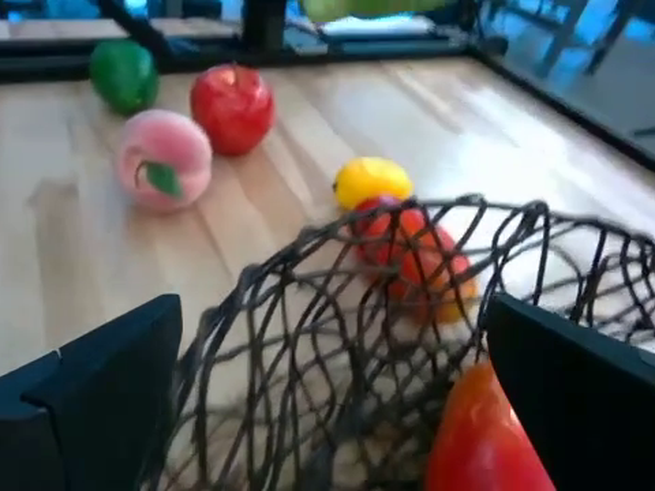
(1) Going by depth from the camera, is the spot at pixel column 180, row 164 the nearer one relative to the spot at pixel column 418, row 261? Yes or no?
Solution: no
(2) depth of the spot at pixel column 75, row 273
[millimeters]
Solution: 291 millimetres from the camera.
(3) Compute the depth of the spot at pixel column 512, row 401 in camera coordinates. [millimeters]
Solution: 98 millimetres from the camera.
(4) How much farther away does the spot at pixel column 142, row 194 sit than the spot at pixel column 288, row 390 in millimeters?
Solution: That's about 100 millimetres.
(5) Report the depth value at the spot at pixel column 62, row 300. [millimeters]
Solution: I'd estimate 273 millimetres.
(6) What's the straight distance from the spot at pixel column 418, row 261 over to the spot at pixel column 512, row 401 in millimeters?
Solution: Roughly 192 millimetres.
